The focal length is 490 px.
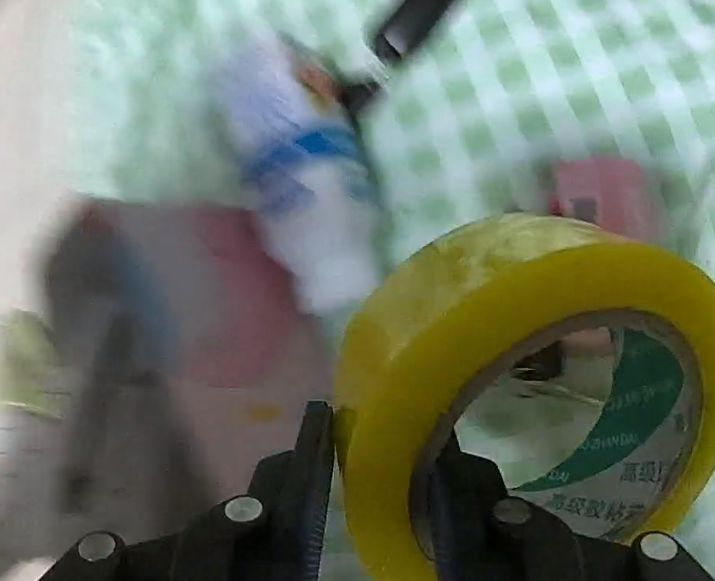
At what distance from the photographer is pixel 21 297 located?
0.393 meters

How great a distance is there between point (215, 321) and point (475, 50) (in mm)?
188

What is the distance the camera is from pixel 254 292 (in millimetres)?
224

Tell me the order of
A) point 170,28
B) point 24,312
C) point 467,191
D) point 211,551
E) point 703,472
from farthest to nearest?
point 24,312, point 170,28, point 467,191, point 703,472, point 211,551

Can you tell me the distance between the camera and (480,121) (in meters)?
0.231

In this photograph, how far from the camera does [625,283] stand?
86mm

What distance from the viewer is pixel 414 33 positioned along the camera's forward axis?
229 mm

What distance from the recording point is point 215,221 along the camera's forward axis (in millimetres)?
220

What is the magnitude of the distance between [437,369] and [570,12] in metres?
0.224

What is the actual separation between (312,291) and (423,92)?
0.120 meters

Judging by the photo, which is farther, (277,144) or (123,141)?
(123,141)

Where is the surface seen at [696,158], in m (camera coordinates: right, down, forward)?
(0.170, -0.068, 0.192)

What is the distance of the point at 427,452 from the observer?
9.2 centimetres

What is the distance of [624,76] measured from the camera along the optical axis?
20.1cm

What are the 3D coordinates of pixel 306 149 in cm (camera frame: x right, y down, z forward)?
(-2.3, -6.3, 20.8)

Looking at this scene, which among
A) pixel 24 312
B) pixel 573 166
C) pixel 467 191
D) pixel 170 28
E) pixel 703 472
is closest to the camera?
pixel 703 472

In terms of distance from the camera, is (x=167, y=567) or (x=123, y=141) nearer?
(x=167, y=567)

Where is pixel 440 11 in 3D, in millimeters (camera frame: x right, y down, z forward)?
(43, -150, 224)

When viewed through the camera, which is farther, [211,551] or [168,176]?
[168,176]

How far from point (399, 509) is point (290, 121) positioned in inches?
6.71

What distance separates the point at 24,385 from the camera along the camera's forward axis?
32.6cm

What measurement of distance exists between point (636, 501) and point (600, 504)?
0.015 metres

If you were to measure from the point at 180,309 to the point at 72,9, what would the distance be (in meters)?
0.379
